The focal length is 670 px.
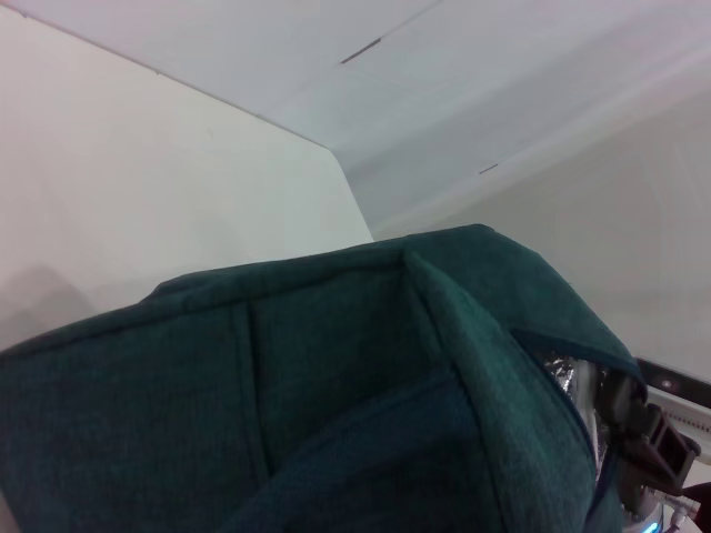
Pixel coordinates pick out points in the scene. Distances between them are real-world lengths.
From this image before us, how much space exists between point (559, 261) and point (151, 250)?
1230 mm

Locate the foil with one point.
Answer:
(564, 375)

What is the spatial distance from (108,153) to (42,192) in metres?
0.075

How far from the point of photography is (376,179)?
40.33 inches

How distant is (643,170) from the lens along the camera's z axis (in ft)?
4.645

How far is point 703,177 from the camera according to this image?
4.589 feet

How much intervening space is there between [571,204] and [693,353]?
1.382 ft

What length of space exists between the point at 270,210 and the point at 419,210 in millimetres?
797

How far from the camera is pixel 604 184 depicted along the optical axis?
4.711ft

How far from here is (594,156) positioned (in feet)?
4.683

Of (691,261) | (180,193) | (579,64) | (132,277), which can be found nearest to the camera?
(132,277)

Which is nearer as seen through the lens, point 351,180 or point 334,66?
point 334,66

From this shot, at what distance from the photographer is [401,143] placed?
91.3cm

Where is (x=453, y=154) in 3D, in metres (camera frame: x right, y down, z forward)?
(0.166, -0.182, 1.069)

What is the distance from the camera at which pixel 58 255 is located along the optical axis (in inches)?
12.98

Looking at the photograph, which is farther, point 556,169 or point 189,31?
point 556,169

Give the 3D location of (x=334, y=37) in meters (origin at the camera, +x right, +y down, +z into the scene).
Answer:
(-0.011, -0.195, 0.569)

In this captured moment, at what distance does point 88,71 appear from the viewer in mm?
430
